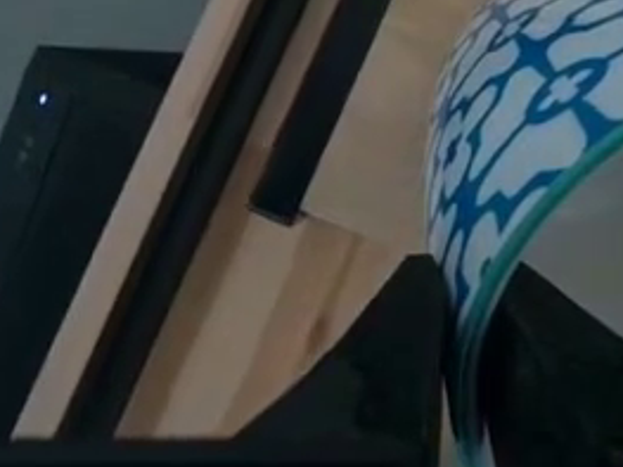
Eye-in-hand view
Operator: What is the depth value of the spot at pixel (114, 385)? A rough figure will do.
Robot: 0.35 m
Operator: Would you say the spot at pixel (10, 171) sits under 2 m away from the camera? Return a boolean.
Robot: true
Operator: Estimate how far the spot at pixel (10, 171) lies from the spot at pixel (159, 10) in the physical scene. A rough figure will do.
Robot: 0.53 m
